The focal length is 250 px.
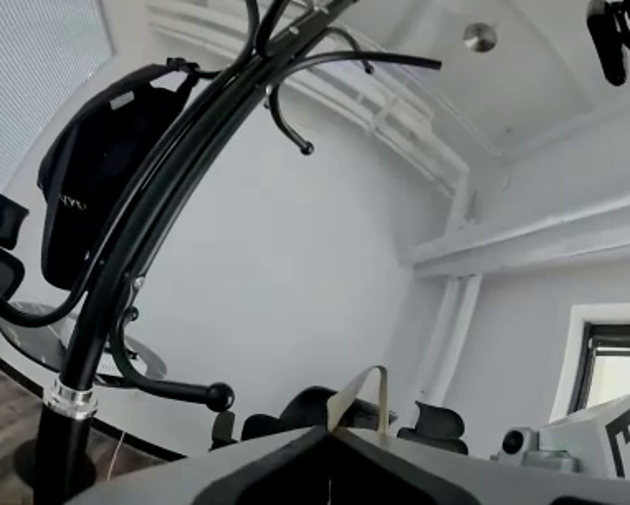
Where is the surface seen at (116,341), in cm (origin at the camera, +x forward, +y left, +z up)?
(16.7, 16.6, -6.6)

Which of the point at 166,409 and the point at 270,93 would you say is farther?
the point at 166,409

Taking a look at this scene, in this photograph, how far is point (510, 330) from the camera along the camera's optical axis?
1.24m

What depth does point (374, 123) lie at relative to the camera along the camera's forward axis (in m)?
1.81

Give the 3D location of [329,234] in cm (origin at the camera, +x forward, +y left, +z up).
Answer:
(181.5, -10.6, 13.3)

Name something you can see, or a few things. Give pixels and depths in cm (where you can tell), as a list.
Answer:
- black bag [90, 181]
- stand [128, 240]: 19.0 cm
- tan strap [371, 381]

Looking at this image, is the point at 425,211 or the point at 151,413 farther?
the point at 425,211

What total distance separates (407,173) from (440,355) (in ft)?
5.13

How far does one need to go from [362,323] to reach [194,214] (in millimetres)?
1390

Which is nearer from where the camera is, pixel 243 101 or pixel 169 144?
pixel 169 144

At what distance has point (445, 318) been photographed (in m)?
1.58

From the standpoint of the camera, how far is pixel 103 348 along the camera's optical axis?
0.17 m

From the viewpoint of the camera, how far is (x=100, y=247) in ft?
0.58

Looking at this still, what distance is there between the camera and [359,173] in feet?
6.63

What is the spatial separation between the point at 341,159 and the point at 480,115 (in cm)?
126.5

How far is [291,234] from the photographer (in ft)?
5.71

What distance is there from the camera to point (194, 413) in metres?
1.27

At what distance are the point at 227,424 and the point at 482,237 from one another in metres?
1.63
